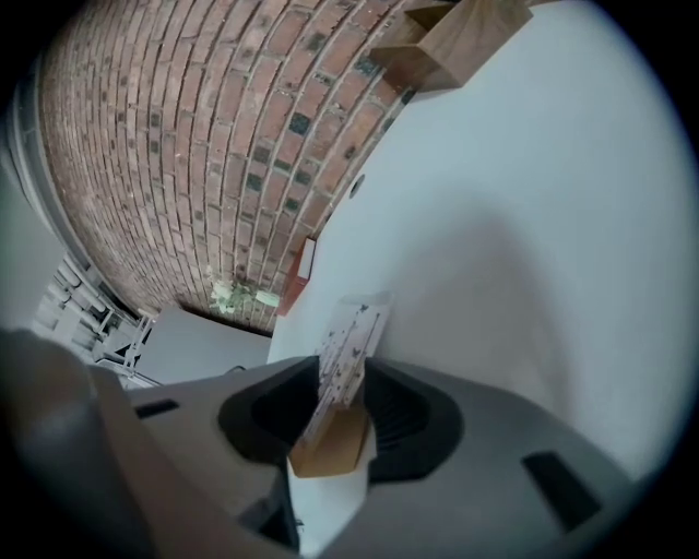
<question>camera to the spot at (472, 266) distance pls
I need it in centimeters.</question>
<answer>Estimated at 7.7 cm.</answer>
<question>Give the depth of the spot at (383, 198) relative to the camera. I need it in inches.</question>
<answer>Approximately 7.7 in.</answer>
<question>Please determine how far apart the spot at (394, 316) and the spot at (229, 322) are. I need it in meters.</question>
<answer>It's about 1.262 m.</answer>
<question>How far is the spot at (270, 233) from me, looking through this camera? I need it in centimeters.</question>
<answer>The spot at (270, 233) sits about 48.5 cm away.</answer>
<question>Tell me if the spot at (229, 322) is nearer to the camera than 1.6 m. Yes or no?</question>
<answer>yes</answer>
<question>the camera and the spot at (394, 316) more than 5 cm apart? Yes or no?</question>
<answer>yes</answer>
